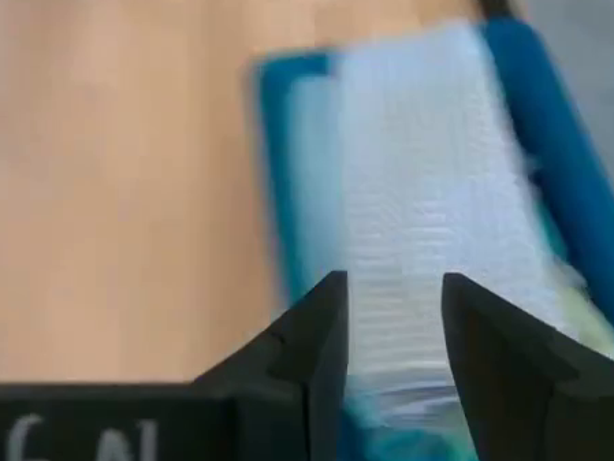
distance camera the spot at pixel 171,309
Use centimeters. Looks like 29.3 cm.
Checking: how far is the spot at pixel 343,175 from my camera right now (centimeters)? About 23.7 cm from the camera.
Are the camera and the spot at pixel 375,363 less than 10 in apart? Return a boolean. True
